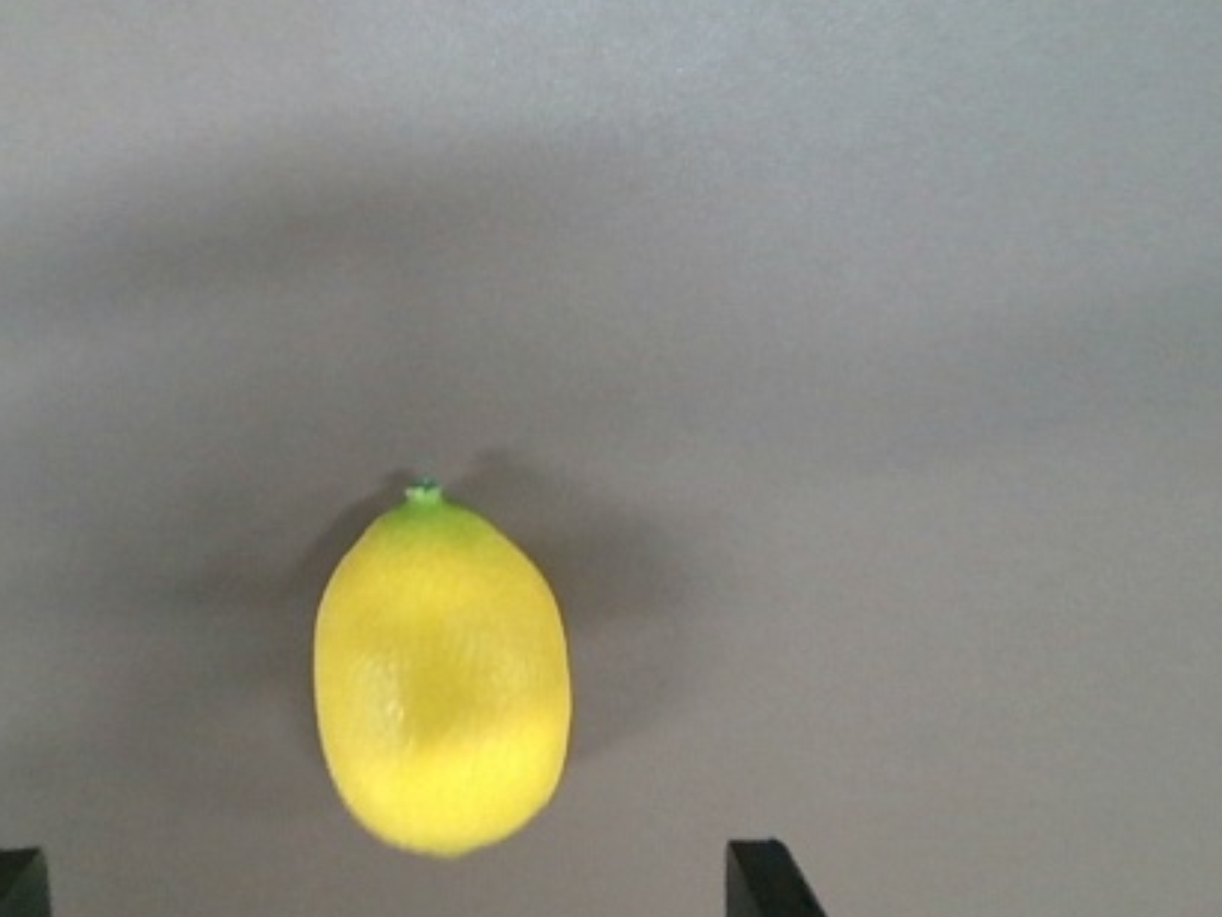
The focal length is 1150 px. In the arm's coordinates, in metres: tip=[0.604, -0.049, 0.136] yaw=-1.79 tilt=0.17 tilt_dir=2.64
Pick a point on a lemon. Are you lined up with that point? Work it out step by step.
Lemon: pixel (443, 687)
Spot straight below the gripper: (429, 618)
Offset right in the image: about 0.003 m
Offset up in the image: about -0.014 m
Image right, in the arm's axes = (cos(yaw), sin(yaw)) = (cos(-1.79), sin(-1.79)) = (-0.217, -0.976)
Image up, in the arm's axes = (-sin(yaw), cos(yaw)) = (0.976, -0.217)
Move = offset right * image right + offset up * image up = 0.003 * (-0.217, -0.976) + (-0.014) * (0.976, -0.217) = (-0.014, 0.000) m
New position = tip + move = (0.604, -0.049) + (-0.014, 0.000) = (0.590, -0.049) m
Distance to move = sqrt((-0.014)^2 + 0.000^2) = 0.014 m
Lined up (within 0.02 m)? 0.014 < 0.02, so yes
